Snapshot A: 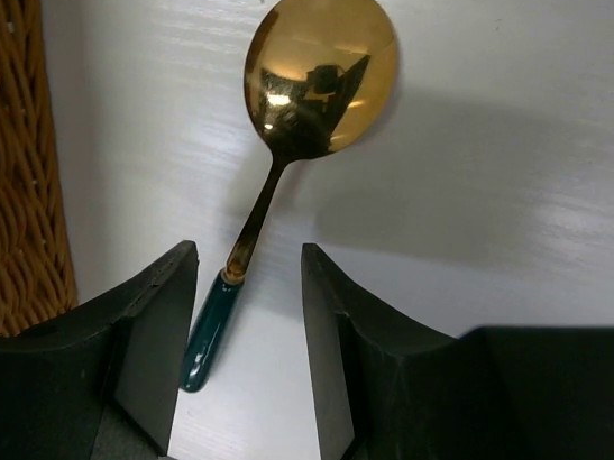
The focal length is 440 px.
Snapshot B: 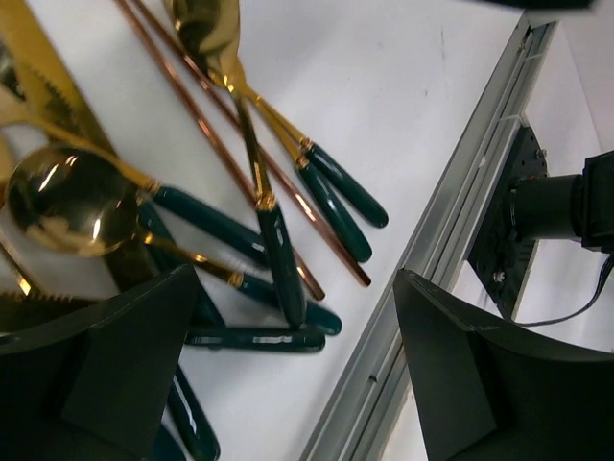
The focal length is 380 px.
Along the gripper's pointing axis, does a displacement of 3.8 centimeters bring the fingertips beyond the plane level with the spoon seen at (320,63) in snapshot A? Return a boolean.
true
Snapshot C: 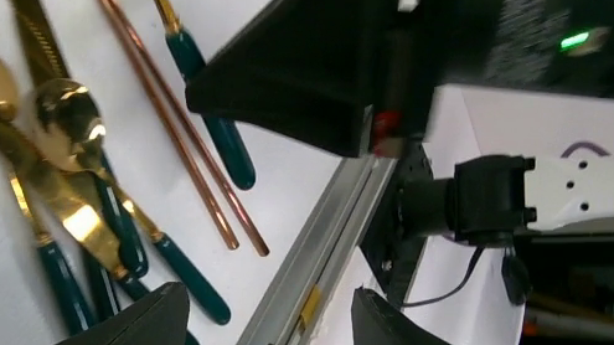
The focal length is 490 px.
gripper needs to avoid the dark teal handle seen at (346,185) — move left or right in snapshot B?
left
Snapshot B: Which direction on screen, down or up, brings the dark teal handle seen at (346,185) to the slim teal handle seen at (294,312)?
down
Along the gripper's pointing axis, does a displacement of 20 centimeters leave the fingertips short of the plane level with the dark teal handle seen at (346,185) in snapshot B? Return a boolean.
false
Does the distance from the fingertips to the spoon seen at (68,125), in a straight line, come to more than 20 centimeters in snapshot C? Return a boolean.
false
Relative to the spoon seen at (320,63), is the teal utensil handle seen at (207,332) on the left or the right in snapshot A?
left
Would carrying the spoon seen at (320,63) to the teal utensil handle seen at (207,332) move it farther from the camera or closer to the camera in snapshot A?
farther
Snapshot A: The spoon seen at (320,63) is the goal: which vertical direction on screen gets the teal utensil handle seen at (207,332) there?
up
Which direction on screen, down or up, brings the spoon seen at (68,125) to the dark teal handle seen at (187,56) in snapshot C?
up
